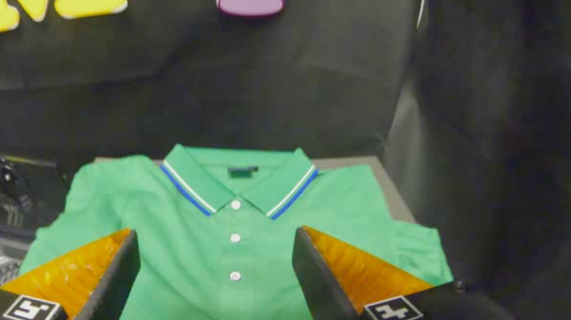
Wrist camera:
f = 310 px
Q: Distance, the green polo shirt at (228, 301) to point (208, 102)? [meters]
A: 0.570 meters
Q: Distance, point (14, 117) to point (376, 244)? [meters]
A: 0.843 meters
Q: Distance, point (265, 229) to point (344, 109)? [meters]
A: 0.561 meters
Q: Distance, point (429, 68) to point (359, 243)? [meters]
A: 0.540 meters
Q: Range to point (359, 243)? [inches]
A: 10.3 inches
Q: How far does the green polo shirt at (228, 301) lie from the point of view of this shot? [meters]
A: 0.207 meters
